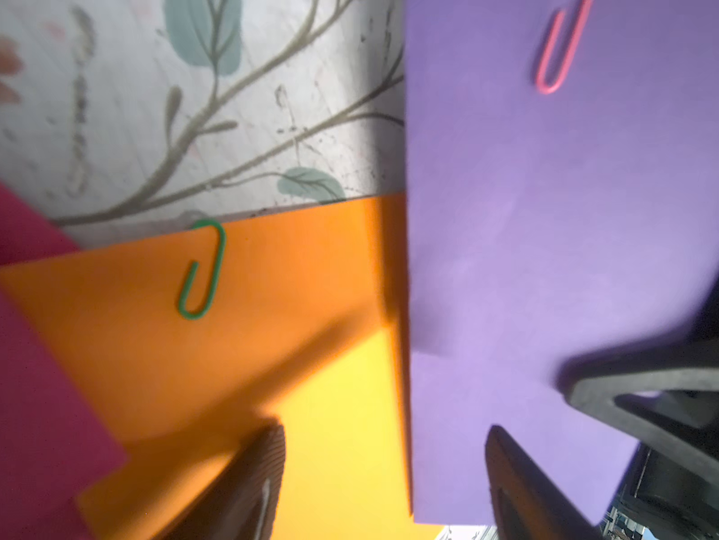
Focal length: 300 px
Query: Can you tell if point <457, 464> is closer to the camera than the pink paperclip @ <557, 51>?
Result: no
